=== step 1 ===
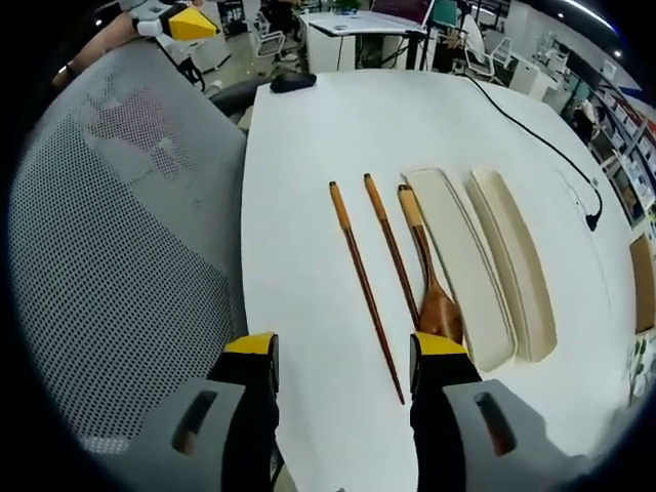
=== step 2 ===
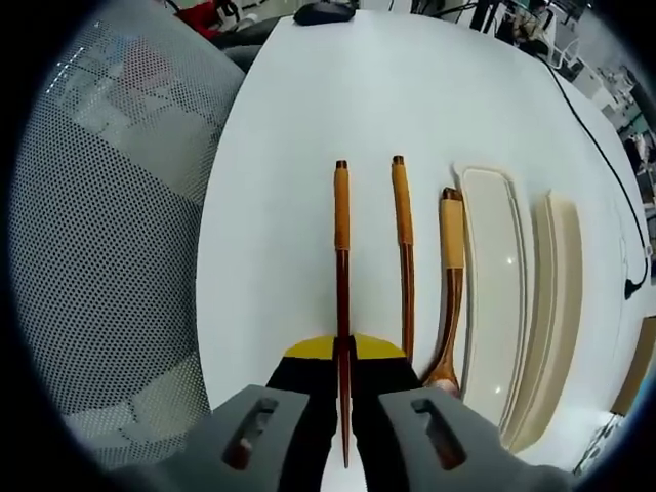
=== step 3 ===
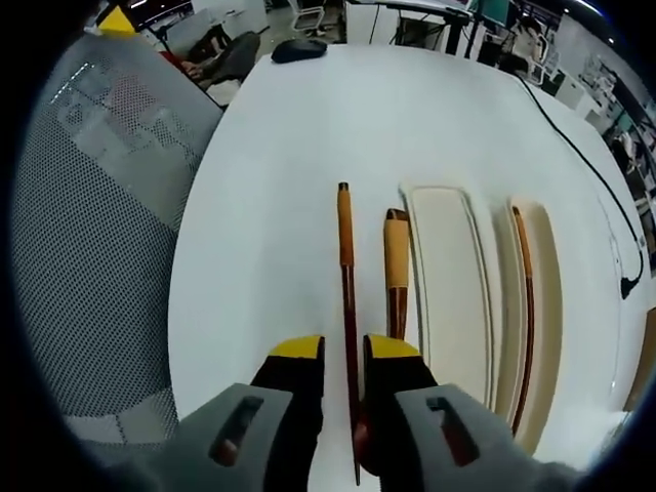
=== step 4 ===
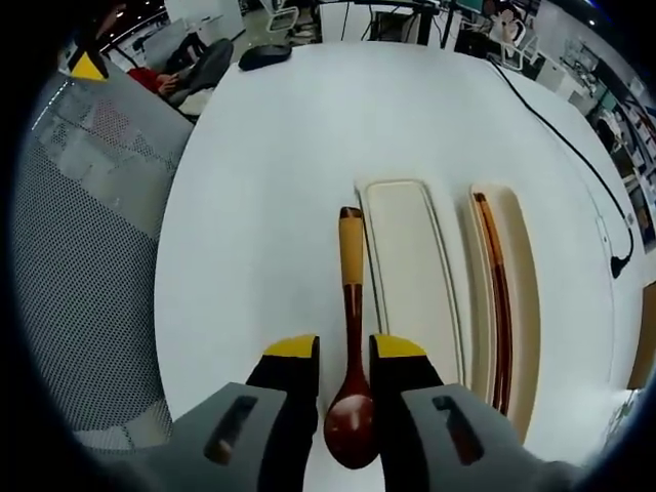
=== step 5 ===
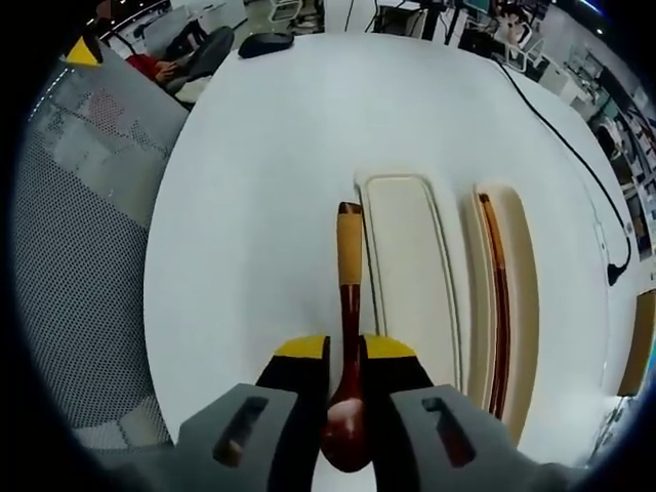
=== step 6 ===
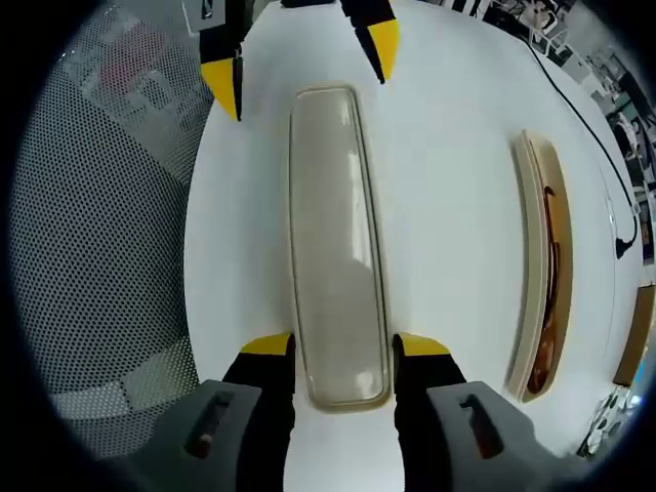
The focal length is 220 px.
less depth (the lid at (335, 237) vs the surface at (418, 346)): The surface at (418, 346)
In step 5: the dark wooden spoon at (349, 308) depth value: 12.6 centimeters
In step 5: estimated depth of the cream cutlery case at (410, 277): 13.5 centimeters
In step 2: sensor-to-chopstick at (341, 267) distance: 12.9 centimeters
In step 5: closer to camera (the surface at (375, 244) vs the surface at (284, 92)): The surface at (375, 244)
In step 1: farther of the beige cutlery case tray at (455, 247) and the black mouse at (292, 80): The black mouse
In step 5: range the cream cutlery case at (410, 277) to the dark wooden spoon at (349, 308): 4.5 centimeters
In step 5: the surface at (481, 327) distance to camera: 11.8 centimeters
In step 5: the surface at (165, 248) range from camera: 14.2 centimeters
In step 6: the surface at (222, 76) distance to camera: 8.5 centimeters
